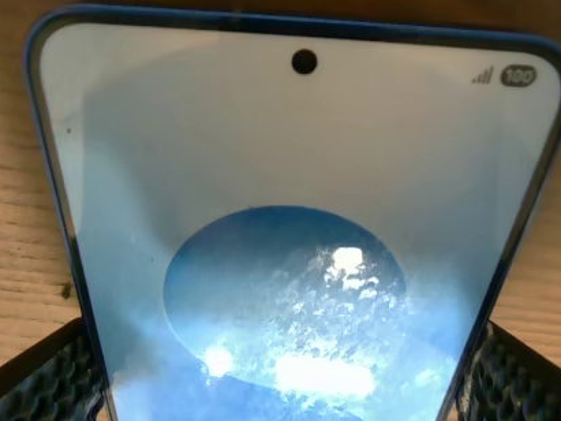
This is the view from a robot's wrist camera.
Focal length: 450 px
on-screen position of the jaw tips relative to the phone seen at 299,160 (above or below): below
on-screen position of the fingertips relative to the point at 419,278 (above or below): below
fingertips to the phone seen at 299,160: 4.8 centimetres
